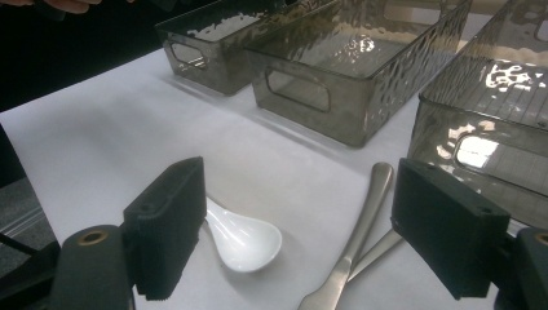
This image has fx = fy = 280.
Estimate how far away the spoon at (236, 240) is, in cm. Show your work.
True size ≈ 4.0 cm
Edges: (226, 265), (245, 218)
Apparent size = √((245 - 226)² + (265 - 218)²) = 51 px
Distance = focal length × true size / apparent size = 280 × 4.0 / 51 = 22.0 cm
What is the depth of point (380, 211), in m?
0.222
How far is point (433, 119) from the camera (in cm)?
19.7
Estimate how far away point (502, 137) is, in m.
0.173
